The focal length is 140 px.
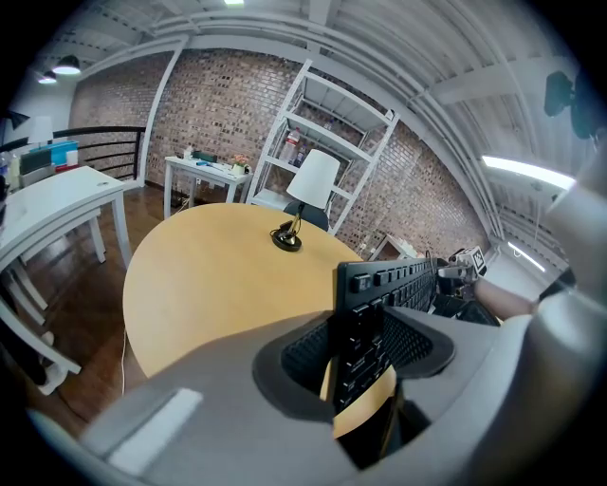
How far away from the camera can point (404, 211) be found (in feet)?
7.11

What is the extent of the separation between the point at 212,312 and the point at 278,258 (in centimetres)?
29.3

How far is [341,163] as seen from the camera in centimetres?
180.1

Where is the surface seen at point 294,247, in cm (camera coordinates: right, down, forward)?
(-4.9, 2.5, 59.3)

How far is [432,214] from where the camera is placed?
2203mm

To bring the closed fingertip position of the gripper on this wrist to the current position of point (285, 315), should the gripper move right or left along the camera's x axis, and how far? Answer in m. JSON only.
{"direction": "left", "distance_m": 0.061}

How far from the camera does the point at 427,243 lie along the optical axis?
250.3cm

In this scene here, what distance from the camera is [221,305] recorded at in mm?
281

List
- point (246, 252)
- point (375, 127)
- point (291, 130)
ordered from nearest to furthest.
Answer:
point (246, 252) < point (375, 127) < point (291, 130)

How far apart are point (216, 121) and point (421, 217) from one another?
368.0 cm

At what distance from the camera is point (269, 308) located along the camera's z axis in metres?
0.33

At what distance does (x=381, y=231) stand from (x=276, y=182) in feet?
6.23

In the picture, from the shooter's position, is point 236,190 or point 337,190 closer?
point 337,190

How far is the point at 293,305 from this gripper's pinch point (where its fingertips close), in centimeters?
29.6

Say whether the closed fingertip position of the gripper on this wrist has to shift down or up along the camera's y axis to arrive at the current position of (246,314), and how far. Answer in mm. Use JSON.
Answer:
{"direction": "down", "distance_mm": 114}

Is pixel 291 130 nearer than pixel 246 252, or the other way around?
pixel 246 252

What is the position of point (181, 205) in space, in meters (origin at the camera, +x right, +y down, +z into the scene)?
(-1.982, -0.570, 1.822)

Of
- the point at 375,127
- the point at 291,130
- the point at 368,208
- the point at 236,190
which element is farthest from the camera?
the point at 368,208

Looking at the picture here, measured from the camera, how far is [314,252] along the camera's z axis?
683mm

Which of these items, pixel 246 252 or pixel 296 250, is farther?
pixel 296 250

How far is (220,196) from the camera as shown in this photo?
1911 mm

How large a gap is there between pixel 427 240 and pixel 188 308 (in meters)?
3.56

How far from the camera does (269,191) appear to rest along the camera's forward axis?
6.074 ft

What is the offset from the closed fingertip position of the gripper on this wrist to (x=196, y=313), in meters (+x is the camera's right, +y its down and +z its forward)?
(-0.235, 0.097, 0.126)

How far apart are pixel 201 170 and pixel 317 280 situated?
1402 millimetres

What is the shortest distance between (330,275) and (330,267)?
0.06 meters

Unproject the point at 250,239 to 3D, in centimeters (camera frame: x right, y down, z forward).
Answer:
(-21.7, -0.6, 54.1)
